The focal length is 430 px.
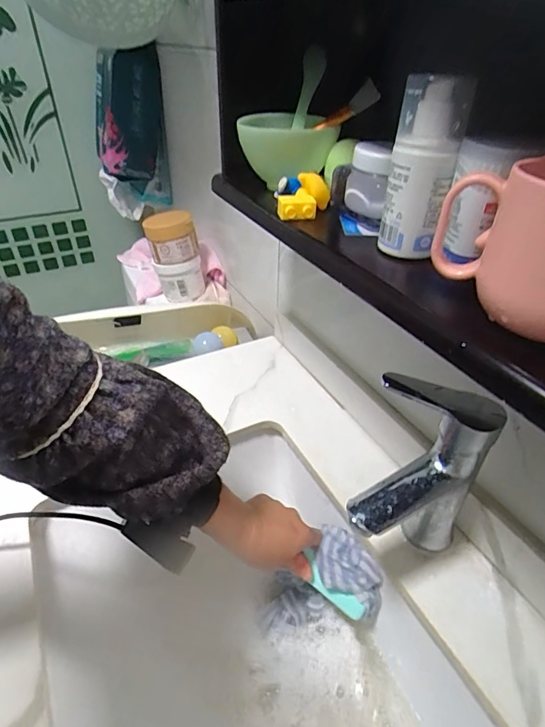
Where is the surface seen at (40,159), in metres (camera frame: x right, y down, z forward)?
(-0.615, -0.539, 1.150)

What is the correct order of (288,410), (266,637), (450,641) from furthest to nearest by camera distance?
1. (288,410)
2. (266,637)
3. (450,641)

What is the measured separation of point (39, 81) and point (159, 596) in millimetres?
1159

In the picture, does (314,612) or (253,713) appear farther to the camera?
(314,612)

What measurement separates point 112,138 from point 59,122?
0.246 m

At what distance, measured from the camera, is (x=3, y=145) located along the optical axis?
1074 millimetres

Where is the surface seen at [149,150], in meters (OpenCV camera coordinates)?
(-0.295, -0.509, 1.040)

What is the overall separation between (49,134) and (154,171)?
1.066 ft

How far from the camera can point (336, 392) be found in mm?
621

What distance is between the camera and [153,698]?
42.6 centimetres

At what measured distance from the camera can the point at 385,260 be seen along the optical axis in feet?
1.091

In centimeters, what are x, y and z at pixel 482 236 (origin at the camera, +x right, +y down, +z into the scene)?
(12.0, -7.2, 24.8)

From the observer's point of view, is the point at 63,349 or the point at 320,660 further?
the point at 320,660

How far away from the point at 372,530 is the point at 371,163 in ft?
0.973

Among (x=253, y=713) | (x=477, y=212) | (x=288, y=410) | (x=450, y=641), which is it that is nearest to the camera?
(x=477, y=212)

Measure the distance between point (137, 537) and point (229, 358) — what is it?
338 millimetres

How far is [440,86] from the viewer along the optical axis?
0.895ft

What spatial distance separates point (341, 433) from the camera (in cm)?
56.7

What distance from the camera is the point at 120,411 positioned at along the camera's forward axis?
1.073ft

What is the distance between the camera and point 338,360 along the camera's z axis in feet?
1.949

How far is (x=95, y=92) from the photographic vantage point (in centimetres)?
103.2

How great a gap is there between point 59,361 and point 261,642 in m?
0.381

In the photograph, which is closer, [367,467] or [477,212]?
[477,212]
